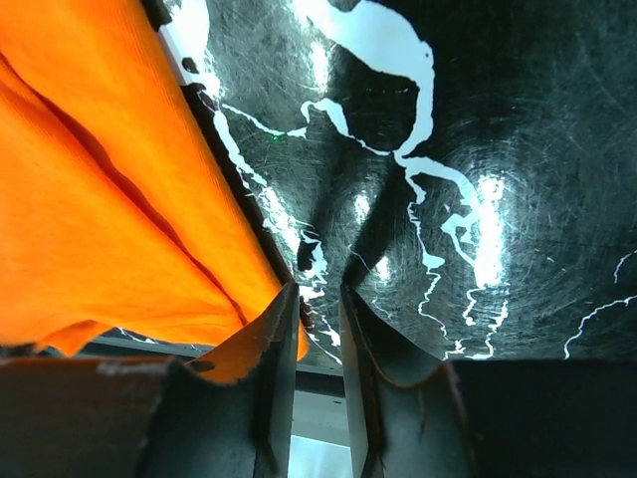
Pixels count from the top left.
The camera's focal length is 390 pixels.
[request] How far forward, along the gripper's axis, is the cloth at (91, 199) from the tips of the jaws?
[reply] 1.1 cm from the fingertips.
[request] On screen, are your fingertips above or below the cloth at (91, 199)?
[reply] In the image, the fingertips are below the cloth at (91, 199).
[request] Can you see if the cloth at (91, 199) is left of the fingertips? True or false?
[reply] true
